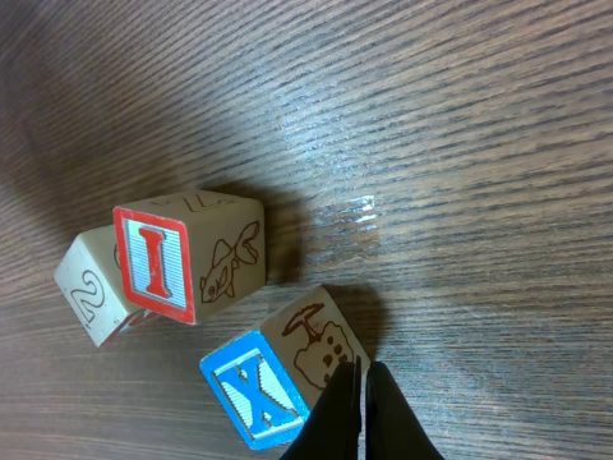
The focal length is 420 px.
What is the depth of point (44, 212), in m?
0.192
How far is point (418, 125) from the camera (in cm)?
10.3
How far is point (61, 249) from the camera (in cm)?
19.3
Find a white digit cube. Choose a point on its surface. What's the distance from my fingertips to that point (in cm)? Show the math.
Where the fingertips would meet: at (361, 380), depth ~ 9.5 cm
White digit cube: at (87, 274), depth ~ 13.0 cm
Ahead = object depth - fingertip depth = 13.0 - 9.5 = 3.5 cm
Right of the fingertips ~ -8.7 cm
Down from the fingertips ~ -2.0 cm
Total distance = sqrt(ahead**2 + right**2 + down**2) = sqrt(3.5**2 + (-8.7)**2 + (-2.0)**2) = 9.6 cm
